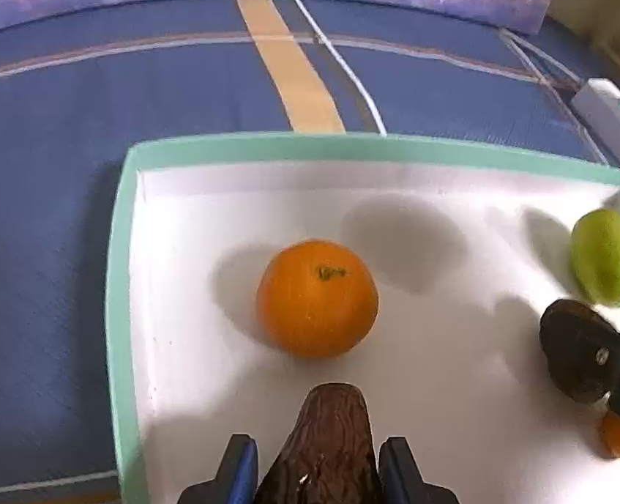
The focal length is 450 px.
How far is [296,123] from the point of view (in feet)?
0.675

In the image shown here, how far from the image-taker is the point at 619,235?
17.8 cm

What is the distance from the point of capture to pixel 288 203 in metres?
0.183

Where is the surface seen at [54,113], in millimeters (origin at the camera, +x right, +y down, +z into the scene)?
(-125, -73, 190)

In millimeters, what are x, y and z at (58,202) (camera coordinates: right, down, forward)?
(-103, -24, 164)

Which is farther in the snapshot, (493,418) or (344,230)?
(344,230)

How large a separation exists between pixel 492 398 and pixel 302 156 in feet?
0.395

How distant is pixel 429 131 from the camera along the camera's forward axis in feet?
0.757

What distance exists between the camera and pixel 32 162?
0.172 meters

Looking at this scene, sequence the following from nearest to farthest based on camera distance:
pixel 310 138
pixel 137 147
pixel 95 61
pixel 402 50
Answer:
pixel 137 147, pixel 310 138, pixel 95 61, pixel 402 50

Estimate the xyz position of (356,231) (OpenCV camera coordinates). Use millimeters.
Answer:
(19, -9, 184)

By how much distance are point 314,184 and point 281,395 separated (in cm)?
8.9

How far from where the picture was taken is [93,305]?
0.478ft

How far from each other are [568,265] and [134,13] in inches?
11.90

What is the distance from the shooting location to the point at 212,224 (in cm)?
17.1

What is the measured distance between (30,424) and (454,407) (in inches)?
5.91

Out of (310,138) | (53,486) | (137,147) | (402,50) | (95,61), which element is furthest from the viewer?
(402,50)

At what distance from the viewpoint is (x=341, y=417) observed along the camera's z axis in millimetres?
107

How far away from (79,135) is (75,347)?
103 mm

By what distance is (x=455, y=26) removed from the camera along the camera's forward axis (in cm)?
33.6

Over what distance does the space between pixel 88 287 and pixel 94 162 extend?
0.201ft

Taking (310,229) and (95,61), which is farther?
(95,61)
